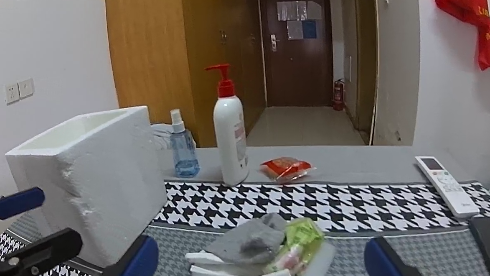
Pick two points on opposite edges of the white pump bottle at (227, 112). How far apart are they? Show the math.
Real size ≈ 20.0 cm
Opposite edges: (221, 63), (237, 185)
Size in pixels = sqrt((237 - 221)^2 + (185 - 63)^2) = 123 px
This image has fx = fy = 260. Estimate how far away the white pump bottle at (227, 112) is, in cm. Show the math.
Depth = focal length * real size / size in pixels = 260 * 20.0 / 123 = 42.3 cm
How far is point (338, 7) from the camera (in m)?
3.037
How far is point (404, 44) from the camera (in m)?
1.177
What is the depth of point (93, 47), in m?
1.206
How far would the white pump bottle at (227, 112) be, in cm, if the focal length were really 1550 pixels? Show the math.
Depth = focal length * real size / size in pixels = 1550 * 20.0 / 123 = 252.0 cm
